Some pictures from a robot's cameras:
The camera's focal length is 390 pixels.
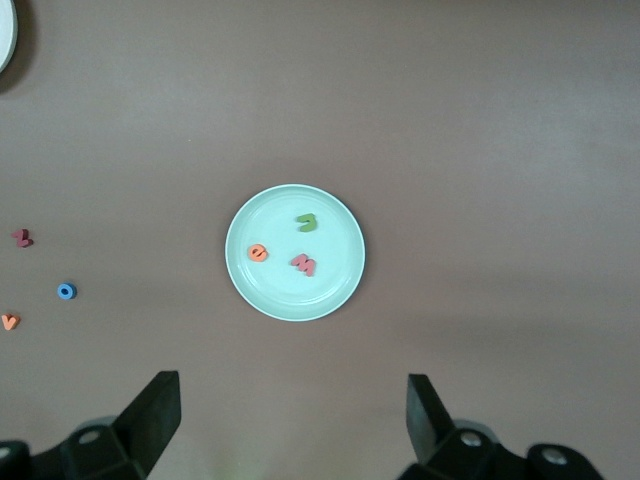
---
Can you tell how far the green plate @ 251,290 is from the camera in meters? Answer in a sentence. The distance from the camera to the green plate @ 251,290 is 0.574 meters.
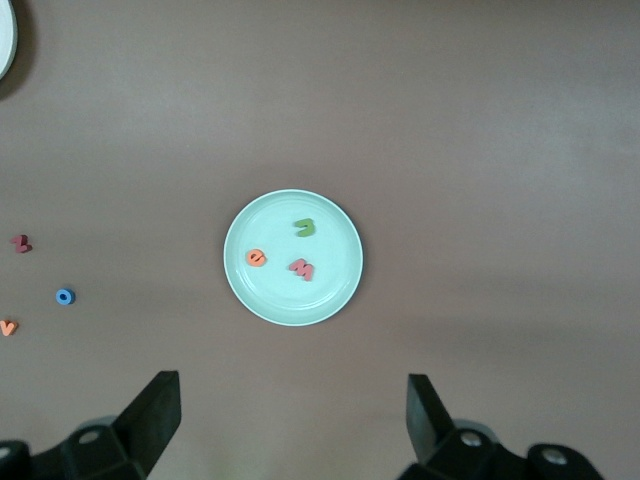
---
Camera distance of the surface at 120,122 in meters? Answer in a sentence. Along the camera's viewing axis, the surface at 120,122 is 0.555 meters out.
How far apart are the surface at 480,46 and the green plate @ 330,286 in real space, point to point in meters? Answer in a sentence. The surface at 480,46 and the green plate @ 330,286 sit about 0.386 meters from each other.
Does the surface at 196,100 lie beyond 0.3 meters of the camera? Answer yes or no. Yes.
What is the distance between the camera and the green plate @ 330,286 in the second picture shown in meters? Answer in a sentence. From the lens, the green plate @ 330,286 in the second picture shown is about 0.573 meters away.
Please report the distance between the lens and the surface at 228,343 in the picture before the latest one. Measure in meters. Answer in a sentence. From the lens, the surface at 228,343 in the picture before the latest one is about 0.607 meters away.
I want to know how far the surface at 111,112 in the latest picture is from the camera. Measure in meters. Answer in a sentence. Relative to the camera, the surface at 111,112 in the latest picture sits at a depth of 0.553 meters.
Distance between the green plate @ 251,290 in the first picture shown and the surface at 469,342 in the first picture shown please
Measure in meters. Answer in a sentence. The distance separating the green plate @ 251,290 in the first picture shown and the surface at 469,342 in the first picture shown is roughly 0.337 meters.
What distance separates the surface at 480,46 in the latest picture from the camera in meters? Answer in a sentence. The estimated depth of the surface at 480,46 in the latest picture from the camera is 0.510 meters.
